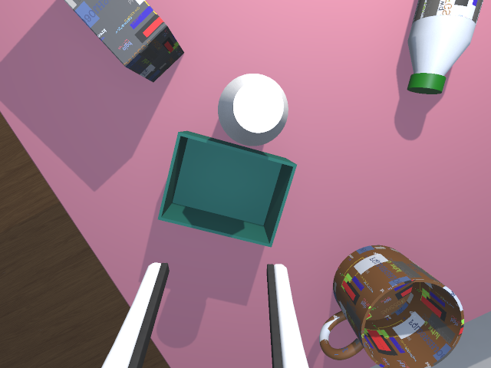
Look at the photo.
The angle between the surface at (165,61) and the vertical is 0°.
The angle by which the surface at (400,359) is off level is 90°.
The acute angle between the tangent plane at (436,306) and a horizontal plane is 90°.
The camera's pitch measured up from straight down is 11°.
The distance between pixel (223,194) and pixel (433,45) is 239 mm.
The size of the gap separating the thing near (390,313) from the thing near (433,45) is 168 mm.
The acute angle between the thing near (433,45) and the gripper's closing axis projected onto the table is 80°.
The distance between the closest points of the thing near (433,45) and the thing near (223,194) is 133 mm.
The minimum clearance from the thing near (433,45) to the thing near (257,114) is 131 mm.
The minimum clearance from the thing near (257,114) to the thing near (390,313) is 170 mm.
